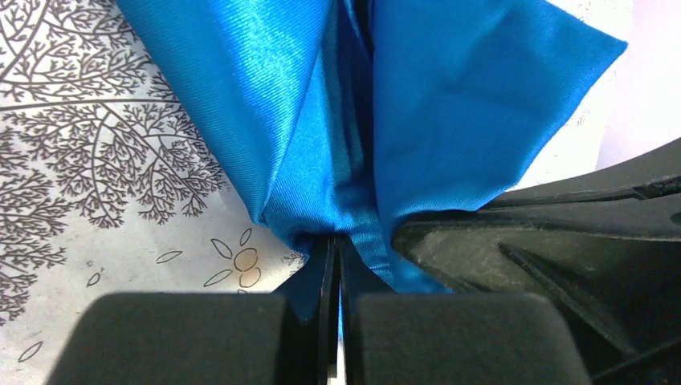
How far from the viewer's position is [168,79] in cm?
9.0

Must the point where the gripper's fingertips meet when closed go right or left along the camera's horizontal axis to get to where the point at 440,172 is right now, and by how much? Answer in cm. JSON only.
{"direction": "right", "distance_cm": 3.4}

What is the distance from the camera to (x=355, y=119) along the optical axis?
131 millimetres

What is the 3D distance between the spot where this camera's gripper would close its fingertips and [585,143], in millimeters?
443

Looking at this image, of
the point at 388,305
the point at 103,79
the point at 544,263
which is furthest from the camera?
the point at 544,263

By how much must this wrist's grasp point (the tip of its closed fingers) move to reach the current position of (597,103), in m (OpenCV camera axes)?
(0.331, -0.138, 0.291)

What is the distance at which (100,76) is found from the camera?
82 millimetres

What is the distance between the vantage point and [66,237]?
8.6 centimetres

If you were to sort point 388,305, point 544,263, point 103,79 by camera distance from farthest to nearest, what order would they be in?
point 544,263 → point 103,79 → point 388,305

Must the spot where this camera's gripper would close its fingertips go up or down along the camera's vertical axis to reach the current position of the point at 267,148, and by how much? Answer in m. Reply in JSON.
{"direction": "up", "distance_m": 0.033}

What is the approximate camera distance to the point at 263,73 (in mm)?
92

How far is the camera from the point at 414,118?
11.6cm

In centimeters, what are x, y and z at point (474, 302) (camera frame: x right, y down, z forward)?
(1.3, 1.1, 3.4)

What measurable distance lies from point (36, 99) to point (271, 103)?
0.052 metres

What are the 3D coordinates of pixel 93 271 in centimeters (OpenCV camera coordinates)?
(-6.7, 2.0, 9.2)

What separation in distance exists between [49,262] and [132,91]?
0.156 ft

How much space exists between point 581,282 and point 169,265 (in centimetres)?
12.9

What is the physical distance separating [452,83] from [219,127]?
0.240 ft

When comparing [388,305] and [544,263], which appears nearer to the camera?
[388,305]

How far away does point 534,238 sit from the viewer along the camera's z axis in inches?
4.09

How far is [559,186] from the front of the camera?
0.372 ft

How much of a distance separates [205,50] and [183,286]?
0.239 feet

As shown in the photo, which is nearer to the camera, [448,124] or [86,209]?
[86,209]

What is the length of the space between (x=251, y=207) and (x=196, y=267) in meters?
0.027

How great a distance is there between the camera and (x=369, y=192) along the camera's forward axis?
0.140 meters

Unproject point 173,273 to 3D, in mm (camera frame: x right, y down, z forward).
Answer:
(-53, 24, 108)
